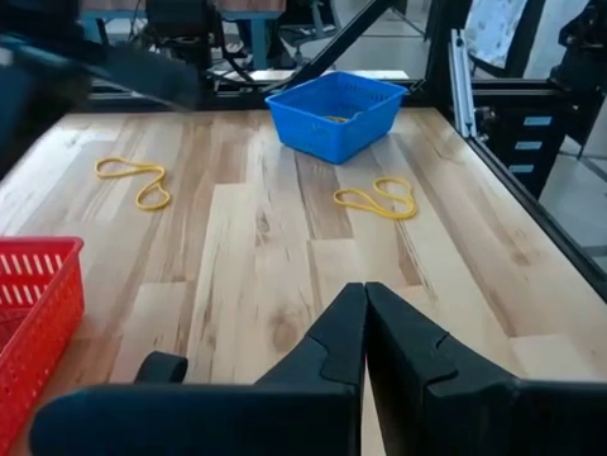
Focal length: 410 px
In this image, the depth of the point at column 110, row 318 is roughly 29.8 centimeters.
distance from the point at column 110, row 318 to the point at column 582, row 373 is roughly 32.3 centimeters
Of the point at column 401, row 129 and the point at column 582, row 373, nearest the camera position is the point at column 582, row 373.
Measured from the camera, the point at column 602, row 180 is 205.8 centimeters away.
